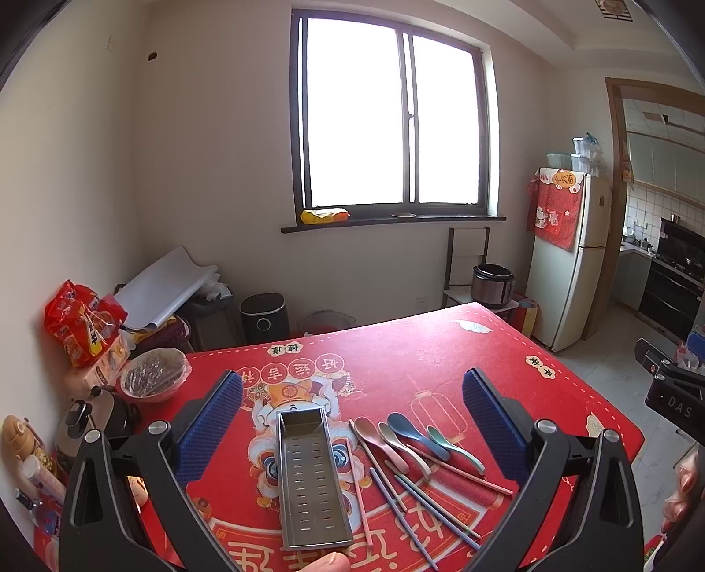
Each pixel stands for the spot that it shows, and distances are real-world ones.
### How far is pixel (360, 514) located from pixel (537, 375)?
0.54 m

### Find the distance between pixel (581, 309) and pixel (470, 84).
1.92 m

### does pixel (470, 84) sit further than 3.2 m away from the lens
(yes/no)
No

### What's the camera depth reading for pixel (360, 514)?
0.32 m

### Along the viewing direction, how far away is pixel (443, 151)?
1.56 m

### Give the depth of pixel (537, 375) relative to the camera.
0.56 m

